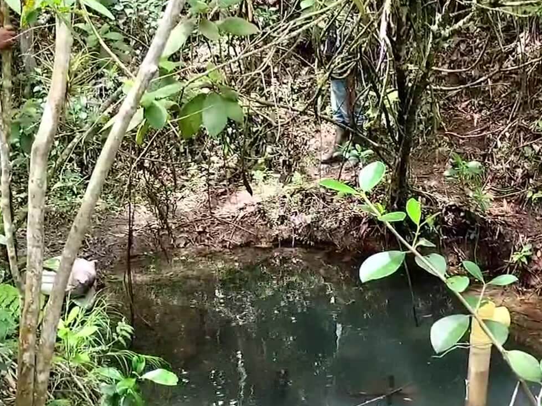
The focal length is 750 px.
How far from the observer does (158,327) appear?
432 cm

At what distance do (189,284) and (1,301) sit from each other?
194 centimetres

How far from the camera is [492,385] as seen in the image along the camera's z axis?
382 cm

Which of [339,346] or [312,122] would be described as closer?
[339,346]

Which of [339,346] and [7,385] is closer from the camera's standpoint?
[7,385]

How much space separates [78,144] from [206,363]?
1.40 m

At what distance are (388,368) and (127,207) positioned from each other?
2.14 m

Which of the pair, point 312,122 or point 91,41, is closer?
point 91,41

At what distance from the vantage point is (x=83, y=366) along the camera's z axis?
2.92 metres

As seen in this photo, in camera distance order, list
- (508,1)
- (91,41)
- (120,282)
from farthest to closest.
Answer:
(120,282) > (508,1) > (91,41)

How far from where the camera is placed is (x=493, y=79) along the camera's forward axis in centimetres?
504

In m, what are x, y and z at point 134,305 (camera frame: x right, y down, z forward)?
(-0.80, 0.60, 4.46)

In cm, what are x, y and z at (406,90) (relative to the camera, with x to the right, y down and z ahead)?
(76, -63, 414)

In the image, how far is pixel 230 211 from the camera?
5.31 meters

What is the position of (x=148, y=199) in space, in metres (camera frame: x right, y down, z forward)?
(-0.72, -0.02, 4.47)

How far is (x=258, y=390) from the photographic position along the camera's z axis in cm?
390

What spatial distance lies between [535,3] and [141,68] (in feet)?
8.71

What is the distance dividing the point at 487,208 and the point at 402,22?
158 cm

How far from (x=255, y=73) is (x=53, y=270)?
3.93 ft

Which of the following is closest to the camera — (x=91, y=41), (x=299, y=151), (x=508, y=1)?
(x=91, y=41)

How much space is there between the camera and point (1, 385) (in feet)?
8.57

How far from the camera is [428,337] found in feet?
14.1

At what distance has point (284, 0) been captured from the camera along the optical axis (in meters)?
5.26
